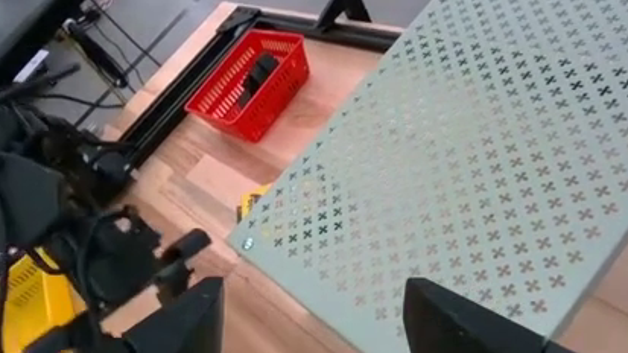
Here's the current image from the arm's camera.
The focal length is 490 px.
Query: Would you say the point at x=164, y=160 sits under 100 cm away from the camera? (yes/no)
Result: yes
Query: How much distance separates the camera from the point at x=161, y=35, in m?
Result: around 3.189 m
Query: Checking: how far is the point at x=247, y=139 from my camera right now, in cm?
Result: around 64.4 cm
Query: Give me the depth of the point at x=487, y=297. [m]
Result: around 0.262 m
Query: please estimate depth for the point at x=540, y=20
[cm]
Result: around 36.5 cm
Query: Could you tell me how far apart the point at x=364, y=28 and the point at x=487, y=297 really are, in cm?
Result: around 48.7 cm
